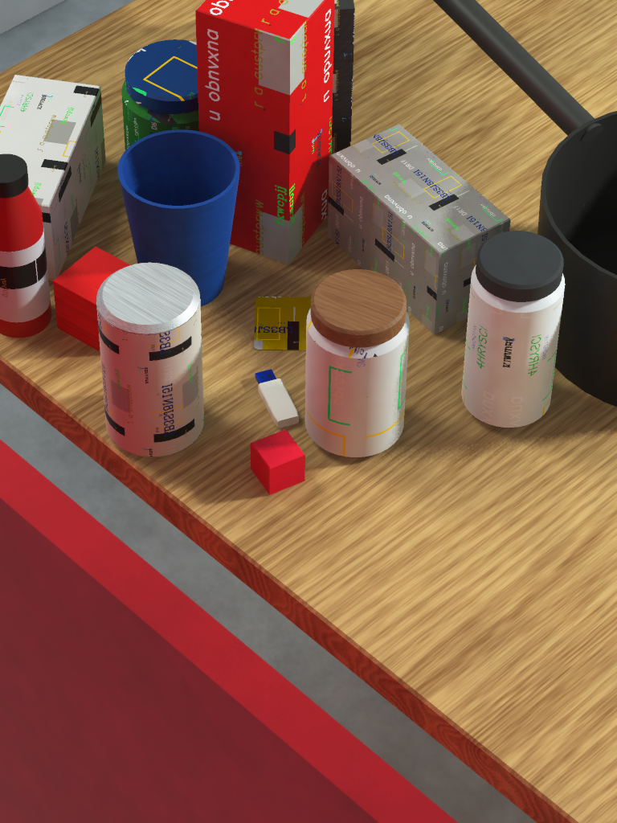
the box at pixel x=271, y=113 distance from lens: 157 cm
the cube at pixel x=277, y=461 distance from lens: 149 cm
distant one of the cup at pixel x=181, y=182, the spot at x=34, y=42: the spot at x=34, y=42
